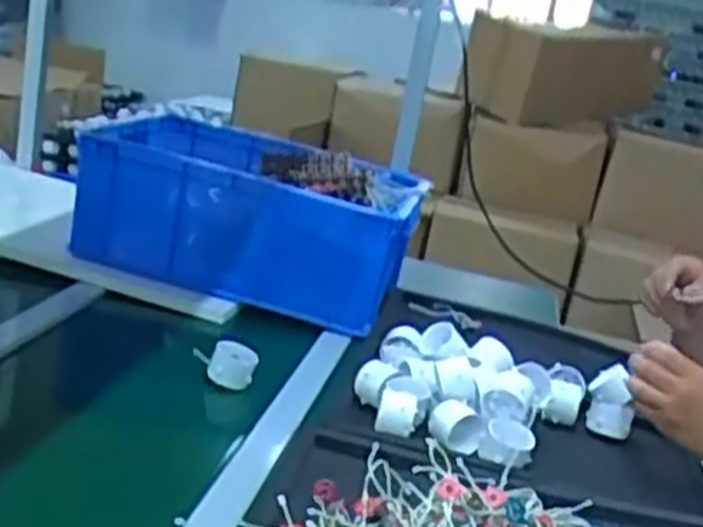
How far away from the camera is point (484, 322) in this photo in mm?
1457

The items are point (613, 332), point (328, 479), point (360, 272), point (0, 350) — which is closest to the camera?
point (328, 479)

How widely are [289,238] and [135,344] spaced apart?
0.27m

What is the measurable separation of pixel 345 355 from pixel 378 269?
0.16 metres

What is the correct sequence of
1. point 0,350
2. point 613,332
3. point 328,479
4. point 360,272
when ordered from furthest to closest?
point 613,332 > point 360,272 > point 0,350 > point 328,479

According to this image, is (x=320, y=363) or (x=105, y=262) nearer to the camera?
(x=320, y=363)

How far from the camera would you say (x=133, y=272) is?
1.40 metres

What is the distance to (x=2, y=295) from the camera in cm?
147.6

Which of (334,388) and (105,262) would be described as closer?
(334,388)

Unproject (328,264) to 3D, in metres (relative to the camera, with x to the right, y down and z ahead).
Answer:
(-0.032, 0.001, 1.335)

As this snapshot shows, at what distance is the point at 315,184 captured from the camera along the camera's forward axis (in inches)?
53.02

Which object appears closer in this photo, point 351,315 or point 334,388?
point 334,388

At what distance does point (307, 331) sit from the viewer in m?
1.32

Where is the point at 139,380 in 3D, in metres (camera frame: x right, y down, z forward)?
(-0.276, 0.152, 1.236)

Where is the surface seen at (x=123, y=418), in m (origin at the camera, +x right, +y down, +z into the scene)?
(-0.297, 0.203, 1.239)

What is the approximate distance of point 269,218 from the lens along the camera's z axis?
4.309 feet

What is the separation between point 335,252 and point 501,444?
0.42m

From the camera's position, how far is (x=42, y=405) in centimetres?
131.8

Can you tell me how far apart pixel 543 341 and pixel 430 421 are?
47.4cm

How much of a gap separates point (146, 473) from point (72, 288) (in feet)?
0.91

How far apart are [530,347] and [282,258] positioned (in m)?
0.41

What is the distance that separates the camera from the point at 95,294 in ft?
4.40

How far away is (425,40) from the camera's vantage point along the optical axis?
1.59 m
